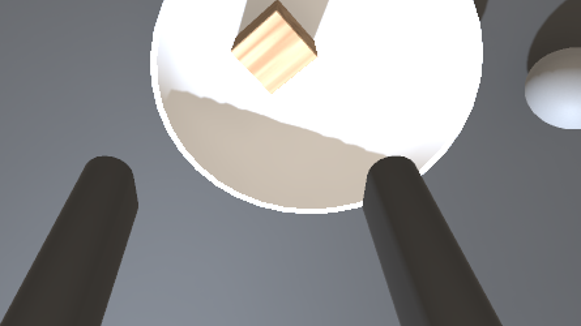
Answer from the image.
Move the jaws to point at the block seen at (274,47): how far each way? Translate 0.011 meters to the right and 0.001 meters up.
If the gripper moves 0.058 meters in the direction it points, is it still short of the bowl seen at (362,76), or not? Yep
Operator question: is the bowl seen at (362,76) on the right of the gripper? Yep
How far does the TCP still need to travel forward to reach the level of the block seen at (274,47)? That'd be 0.095 meters.
